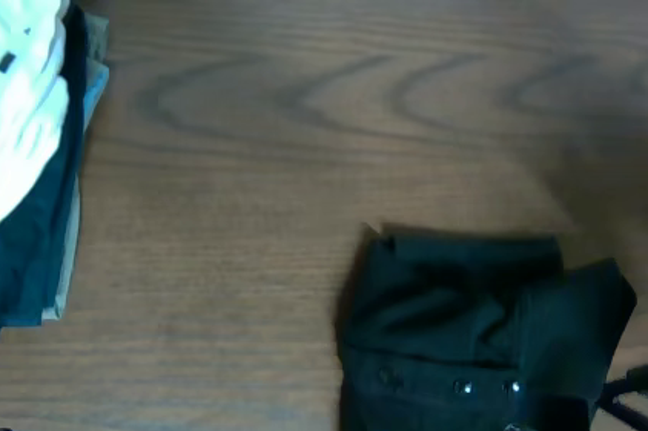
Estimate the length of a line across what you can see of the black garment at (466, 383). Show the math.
Physical span ≈ 17.7 cm
Opposite edges: (340, 343), (588, 422)
Span in pixels = √((588 − 340)² + (422 − 343)²) = 260 px
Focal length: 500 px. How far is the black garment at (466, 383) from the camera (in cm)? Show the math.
Depth = focal length × physical span ÷ span in pixels = 500 × 17.7 ÷ 260 = 34.0 cm
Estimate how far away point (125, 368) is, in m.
0.36
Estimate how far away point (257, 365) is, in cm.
37.2
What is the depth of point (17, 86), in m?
0.25
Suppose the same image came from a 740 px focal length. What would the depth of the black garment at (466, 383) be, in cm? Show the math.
Depth = focal length × physical span ÷ span in pixels = 740 × 17.7 ÷ 260 = 50.4 cm
